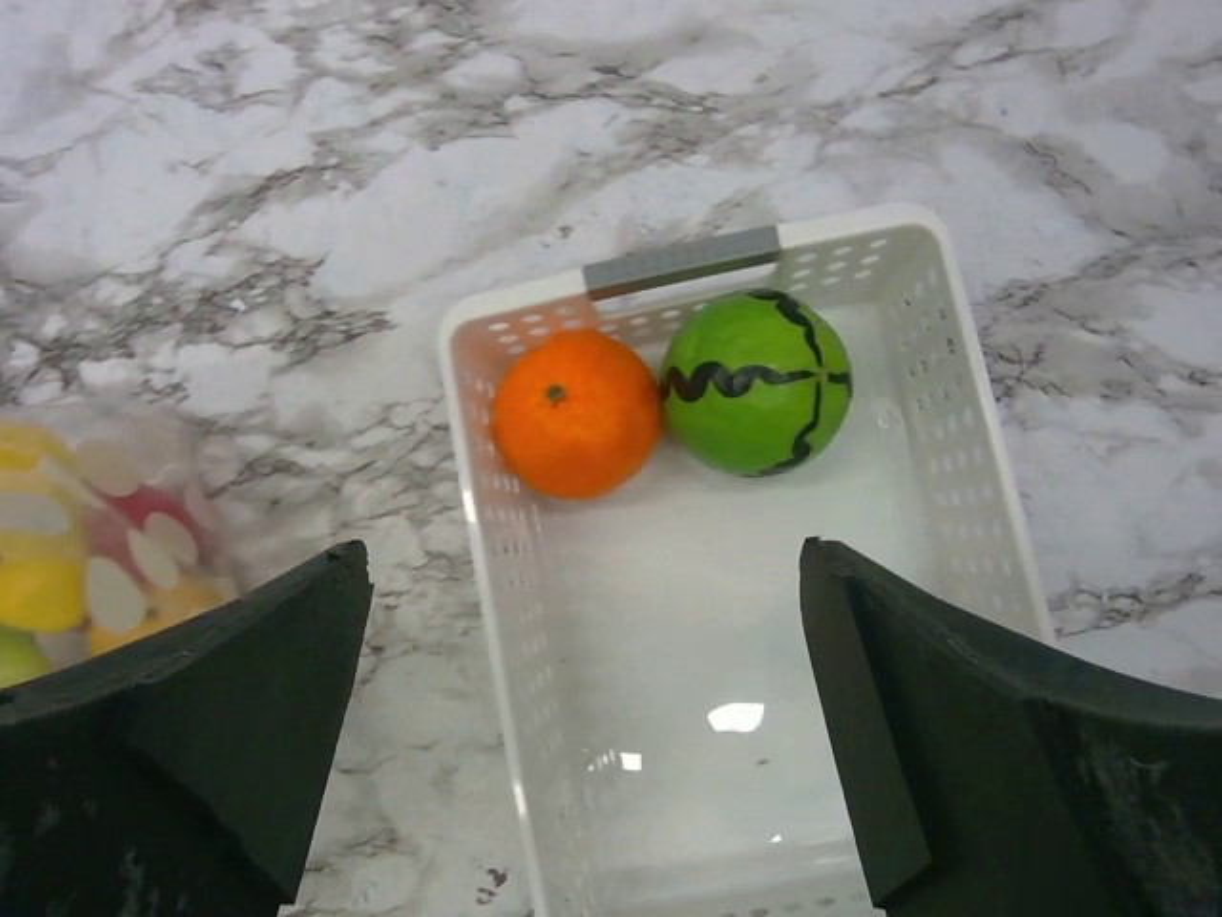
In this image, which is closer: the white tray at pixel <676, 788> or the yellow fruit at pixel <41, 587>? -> The yellow fruit.
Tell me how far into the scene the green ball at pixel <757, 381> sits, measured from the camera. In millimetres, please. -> 289mm.
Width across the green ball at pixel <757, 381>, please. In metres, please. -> 0.076m.
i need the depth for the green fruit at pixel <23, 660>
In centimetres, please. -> 26.8cm.
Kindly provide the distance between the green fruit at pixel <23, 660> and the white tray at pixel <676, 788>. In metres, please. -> 0.273m.
